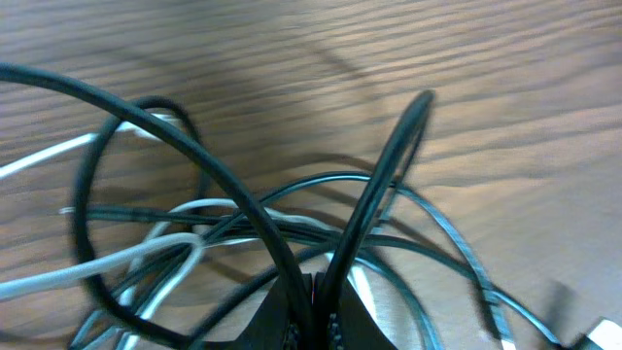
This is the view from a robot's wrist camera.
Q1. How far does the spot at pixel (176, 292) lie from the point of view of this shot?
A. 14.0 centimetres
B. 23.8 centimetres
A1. A.

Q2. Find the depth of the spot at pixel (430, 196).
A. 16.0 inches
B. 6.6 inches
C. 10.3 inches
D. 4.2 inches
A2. B.

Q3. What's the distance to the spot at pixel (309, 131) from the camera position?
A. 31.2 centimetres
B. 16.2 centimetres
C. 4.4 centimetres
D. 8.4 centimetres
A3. B.

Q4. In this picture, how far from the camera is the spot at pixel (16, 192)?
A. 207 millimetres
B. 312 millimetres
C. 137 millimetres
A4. C.

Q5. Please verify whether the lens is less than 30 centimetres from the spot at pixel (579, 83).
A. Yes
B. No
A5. A.

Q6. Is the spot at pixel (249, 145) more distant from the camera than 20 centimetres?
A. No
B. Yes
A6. A.

